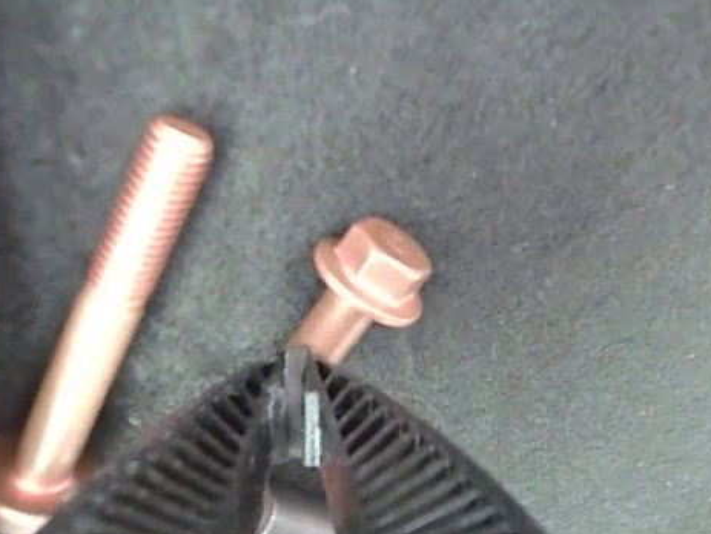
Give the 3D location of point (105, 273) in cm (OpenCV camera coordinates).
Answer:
(-4.1, 0.1, 11.5)

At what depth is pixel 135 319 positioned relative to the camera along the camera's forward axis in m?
0.122

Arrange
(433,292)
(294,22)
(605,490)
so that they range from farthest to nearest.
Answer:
(605,490)
(433,292)
(294,22)

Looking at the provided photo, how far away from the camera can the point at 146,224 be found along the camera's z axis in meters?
0.111

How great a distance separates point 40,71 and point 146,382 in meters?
0.062

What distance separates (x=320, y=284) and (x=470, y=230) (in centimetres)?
3.2

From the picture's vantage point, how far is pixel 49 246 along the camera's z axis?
11.7cm

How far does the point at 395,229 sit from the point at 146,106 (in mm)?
49

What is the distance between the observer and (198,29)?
10.5 cm

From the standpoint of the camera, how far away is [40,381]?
12.9 cm

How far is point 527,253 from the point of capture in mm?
145

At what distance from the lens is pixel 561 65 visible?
0.124 m

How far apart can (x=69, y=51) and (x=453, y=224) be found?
0.073 m

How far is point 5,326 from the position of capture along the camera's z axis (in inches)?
4.83

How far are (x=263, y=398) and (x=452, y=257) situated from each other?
4.9 centimetres

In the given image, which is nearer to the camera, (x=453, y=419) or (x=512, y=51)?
(x=512, y=51)

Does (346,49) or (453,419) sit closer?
(346,49)

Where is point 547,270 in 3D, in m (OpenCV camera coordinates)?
(0.041, 0.001, 0.149)

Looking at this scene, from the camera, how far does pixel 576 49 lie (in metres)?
0.123

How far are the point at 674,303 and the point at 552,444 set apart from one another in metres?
0.047

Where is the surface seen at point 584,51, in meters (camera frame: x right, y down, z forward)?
(0.040, -0.038, 0.123)

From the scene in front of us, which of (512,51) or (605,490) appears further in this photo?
(605,490)

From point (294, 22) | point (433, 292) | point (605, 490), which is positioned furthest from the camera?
point (605, 490)
